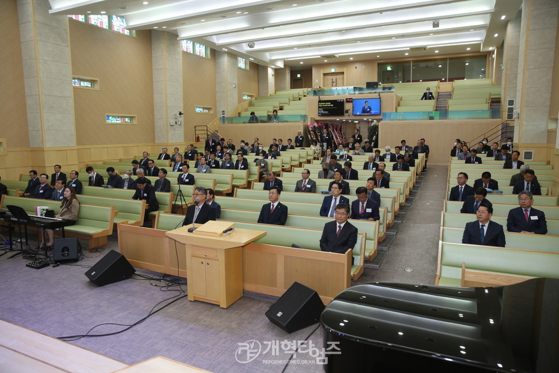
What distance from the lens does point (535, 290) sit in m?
2.38

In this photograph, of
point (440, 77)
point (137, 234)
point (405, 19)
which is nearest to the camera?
point (137, 234)

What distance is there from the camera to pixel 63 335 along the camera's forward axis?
370 centimetres

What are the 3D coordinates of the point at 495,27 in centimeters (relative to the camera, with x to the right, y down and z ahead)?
(926, -679, 1594)

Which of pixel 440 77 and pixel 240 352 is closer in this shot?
pixel 240 352

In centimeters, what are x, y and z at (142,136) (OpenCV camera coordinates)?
(-601, -218, 1633)

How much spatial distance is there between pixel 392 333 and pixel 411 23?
689 inches

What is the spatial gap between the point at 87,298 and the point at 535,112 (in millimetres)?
12046

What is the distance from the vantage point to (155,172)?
1062 cm

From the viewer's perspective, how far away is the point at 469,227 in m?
4.50

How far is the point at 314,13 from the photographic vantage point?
14.3 metres

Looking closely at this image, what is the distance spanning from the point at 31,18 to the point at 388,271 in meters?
12.4

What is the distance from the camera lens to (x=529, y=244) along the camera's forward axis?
4457 mm

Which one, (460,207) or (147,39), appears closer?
(460,207)

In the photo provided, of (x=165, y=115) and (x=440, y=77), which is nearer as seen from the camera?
(x=165, y=115)

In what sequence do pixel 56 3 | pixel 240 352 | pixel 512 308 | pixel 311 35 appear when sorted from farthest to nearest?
pixel 311 35 > pixel 56 3 > pixel 240 352 > pixel 512 308

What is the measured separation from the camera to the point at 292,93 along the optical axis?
2527cm

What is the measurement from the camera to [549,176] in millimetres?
8305

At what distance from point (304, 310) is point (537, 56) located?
10.8 metres

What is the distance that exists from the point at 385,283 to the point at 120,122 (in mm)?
14939

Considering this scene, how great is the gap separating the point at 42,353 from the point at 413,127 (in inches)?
640

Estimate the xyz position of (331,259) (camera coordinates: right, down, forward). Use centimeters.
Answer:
(57, 80, 409)

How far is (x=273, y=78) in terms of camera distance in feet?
87.5
